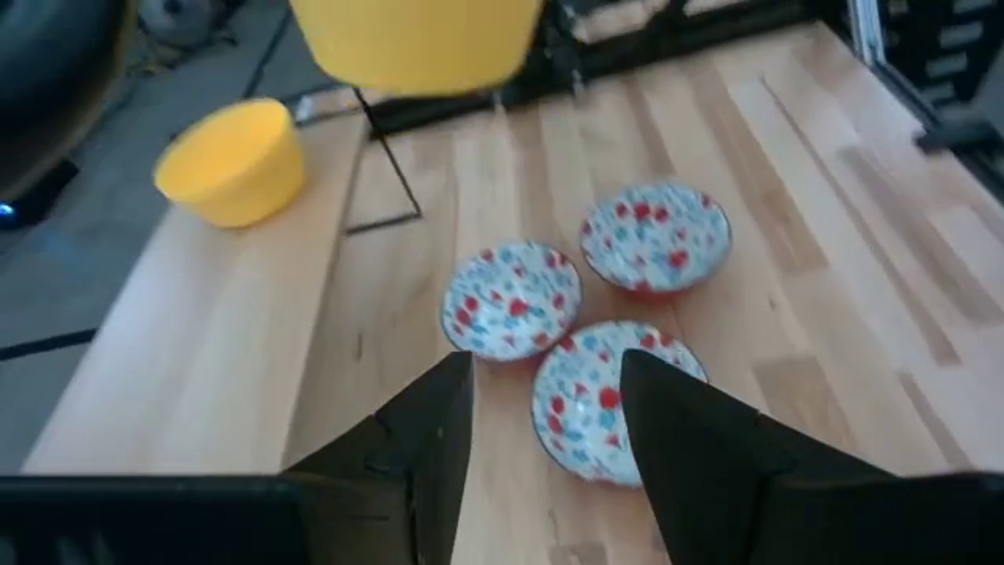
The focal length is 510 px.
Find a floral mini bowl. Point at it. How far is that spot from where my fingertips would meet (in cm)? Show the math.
Where the fingertips would meet: pixel (552, 376), depth ≈ 11.0 cm
Floral mini bowl: pixel (656, 233), depth ≈ 47.0 cm
Forward = object depth - fingertip depth = 47.0 - 11.0 = 36.0 cm
Right of the fingertips ≈ 13.0 cm
Down from the fingertips ≈ -6.9 cm
Distance = sqrt(forward^2 + right^2 + down^2) = sqrt(36.0^2 + 13.0^2 + (-6.9)^2) = 38.9 cm
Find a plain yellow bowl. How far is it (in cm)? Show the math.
Position in the image: (231, 171)
Edge pixels: (172, 199), (297, 136)
Size in pixels = sqrt((297 - 172)^2 + (199 - 136)^2) = 140 px
Actual size ≈ 10.5 cm
Distance from the camera = focal length * actual size / size in pixels = 510 * 10.5 / 140 = 38.2 cm
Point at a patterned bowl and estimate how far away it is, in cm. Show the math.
Position in the image: (513, 295)
Edge pixels: (511, 244), (511, 360)
Size in pixels = 360 - 244 = 116 px
Actual size ≈ 10.4 cm
Distance from the camera = focal length * actual size / size in pixels = 510 * 10.4 / 116 = 45.7 cm
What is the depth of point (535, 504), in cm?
36.9
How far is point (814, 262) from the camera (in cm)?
42.6
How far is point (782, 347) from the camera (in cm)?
39.0
